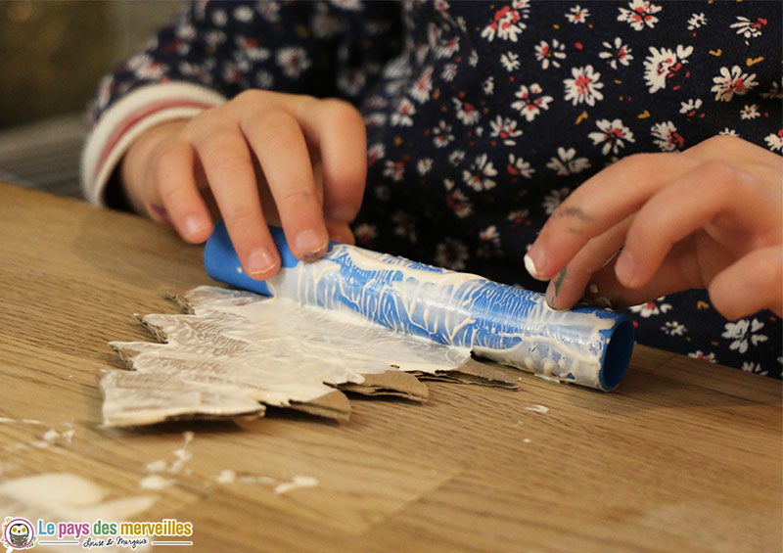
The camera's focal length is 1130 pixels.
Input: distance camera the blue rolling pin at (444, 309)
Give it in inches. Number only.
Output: 15
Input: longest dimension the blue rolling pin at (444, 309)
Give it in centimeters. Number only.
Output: 15
